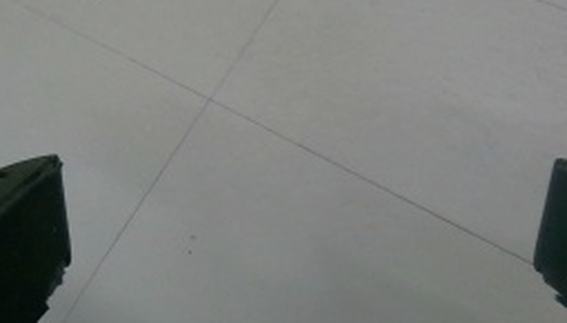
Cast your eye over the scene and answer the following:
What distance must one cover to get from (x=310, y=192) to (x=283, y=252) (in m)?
0.022

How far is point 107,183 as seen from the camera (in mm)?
174

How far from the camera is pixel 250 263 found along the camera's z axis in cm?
16.2

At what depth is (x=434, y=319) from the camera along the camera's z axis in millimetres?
153

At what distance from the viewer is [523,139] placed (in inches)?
6.63

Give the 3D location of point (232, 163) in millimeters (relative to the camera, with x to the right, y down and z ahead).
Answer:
(-19, 1, 173)

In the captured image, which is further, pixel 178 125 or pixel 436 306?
pixel 178 125

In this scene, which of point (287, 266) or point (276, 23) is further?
point (276, 23)

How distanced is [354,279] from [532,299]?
5.3cm

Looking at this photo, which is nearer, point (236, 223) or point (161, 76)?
point (236, 223)

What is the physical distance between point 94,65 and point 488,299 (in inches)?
6.53

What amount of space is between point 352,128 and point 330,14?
1.93 inches

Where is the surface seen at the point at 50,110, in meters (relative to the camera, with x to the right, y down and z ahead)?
(-0.093, -0.020, 0.186)

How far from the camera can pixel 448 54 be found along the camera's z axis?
181mm

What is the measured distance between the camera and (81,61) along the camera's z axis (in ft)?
0.630

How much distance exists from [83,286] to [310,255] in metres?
0.078

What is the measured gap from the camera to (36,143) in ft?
0.596

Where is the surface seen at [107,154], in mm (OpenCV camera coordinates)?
(-66, -3, 178)

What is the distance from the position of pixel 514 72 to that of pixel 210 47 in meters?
0.113

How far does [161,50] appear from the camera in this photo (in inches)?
7.52

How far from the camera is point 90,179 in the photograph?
17.5 centimetres
